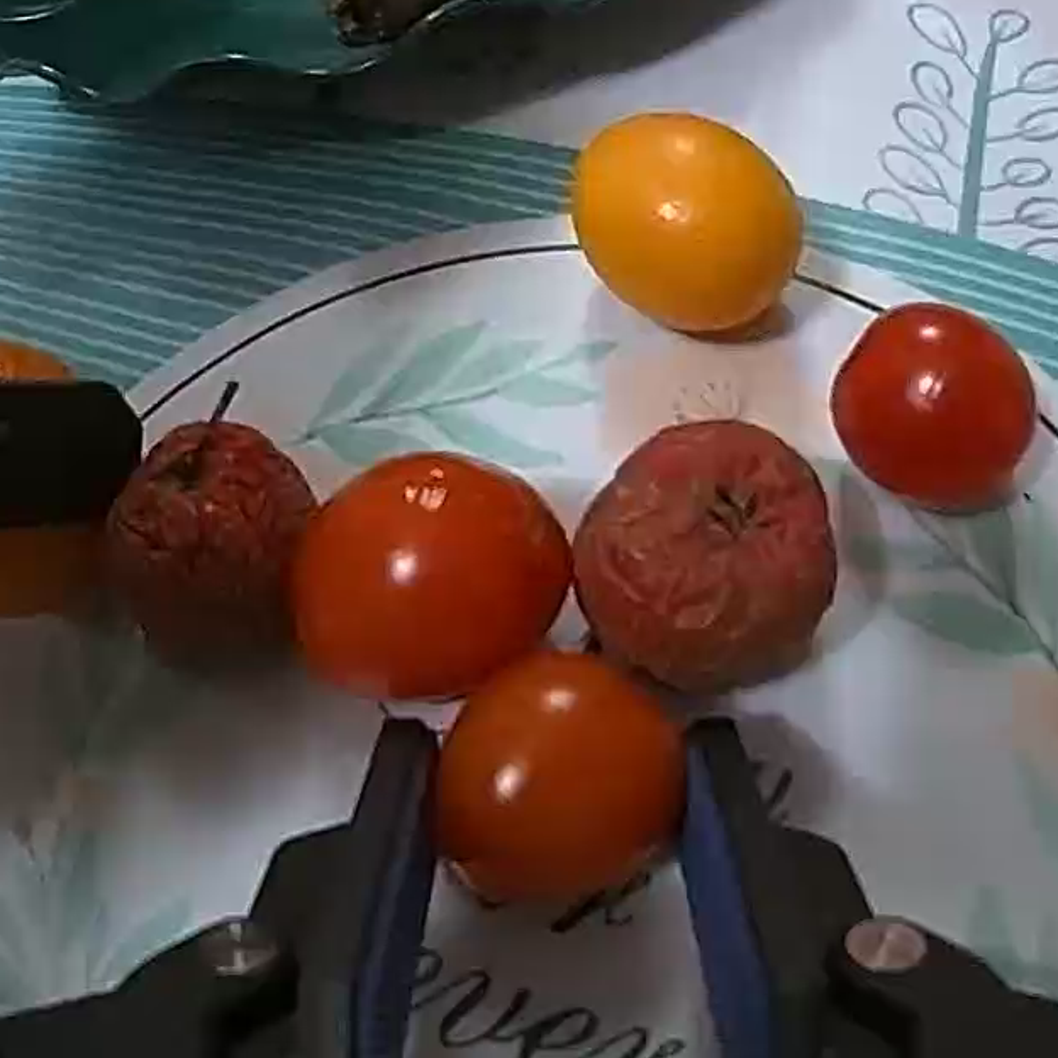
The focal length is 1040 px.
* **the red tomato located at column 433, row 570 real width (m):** 0.033
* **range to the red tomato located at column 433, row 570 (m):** 0.113
